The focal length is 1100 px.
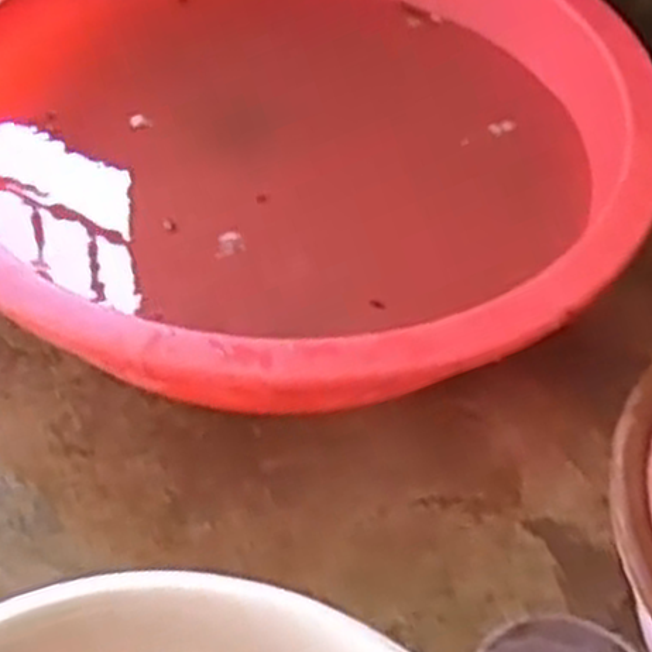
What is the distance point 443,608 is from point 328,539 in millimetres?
106

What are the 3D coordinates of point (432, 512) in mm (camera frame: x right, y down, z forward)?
(87, 156, 929)

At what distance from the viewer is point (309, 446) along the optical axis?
0.960 m

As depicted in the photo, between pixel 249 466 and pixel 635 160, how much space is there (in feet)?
1.378

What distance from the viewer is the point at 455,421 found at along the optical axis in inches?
39.15

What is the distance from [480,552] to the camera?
2.975ft

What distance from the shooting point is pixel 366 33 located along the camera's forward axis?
1.239 m

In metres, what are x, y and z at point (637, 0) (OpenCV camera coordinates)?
(0.319, -0.336, 1.198)

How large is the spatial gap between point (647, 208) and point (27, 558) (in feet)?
1.869

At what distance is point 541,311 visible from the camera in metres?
0.867

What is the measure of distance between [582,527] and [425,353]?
214 mm

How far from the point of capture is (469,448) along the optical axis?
3.206ft

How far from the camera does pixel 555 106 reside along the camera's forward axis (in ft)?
3.759

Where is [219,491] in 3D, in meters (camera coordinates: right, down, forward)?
(-0.091, 0.141, 0.927)

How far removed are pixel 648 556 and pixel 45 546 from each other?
453 millimetres

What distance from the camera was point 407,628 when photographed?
2.803 ft

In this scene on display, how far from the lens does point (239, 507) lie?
91.6 centimetres

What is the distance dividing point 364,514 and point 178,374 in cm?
21.7
